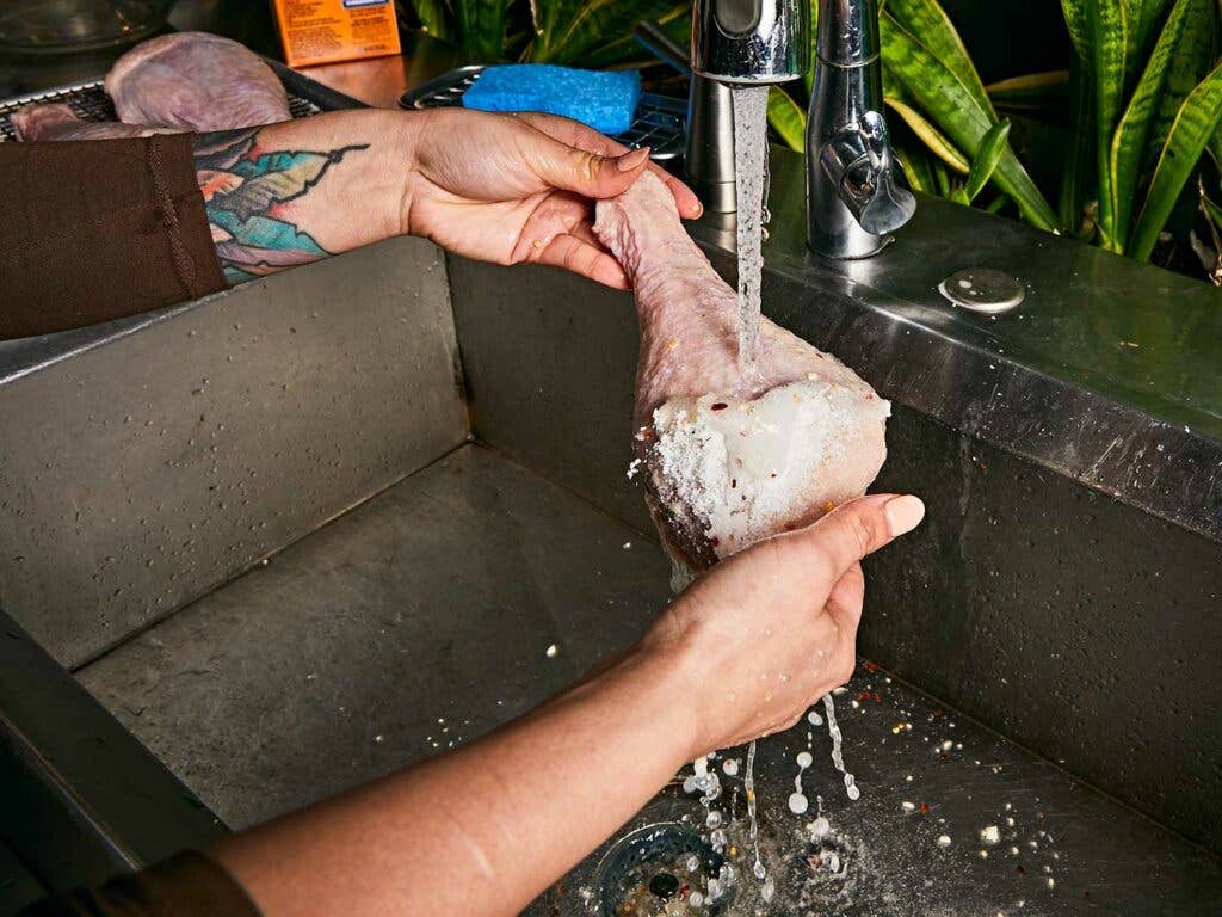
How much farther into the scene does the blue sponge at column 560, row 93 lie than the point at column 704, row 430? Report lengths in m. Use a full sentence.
With the point at column 704, row 430 set to zero depth, the blue sponge at column 560, row 93 sits at 0.30 metres.

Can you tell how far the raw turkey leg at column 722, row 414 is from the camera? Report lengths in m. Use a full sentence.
From where the picture was taken, the raw turkey leg at column 722, row 414 is about 0.99 metres away.

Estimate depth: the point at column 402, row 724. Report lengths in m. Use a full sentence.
The camera depth at the point at column 402, row 724 is 1.20 metres.

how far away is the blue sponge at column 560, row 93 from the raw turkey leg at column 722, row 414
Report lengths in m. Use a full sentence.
The direct distance between the raw turkey leg at column 722, row 414 and the blue sponge at column 560, row 93 works out to 0.38 metres.

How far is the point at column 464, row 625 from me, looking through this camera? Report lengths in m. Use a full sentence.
Seen from the camera, the point at column 464, row 625 lies at a depth of 1.27 metres.

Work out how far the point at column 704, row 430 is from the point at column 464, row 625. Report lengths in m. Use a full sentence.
The real-world distance between the point at column 704, row 430 and the point at column 464, row 625 is approximately 0.34 metres.

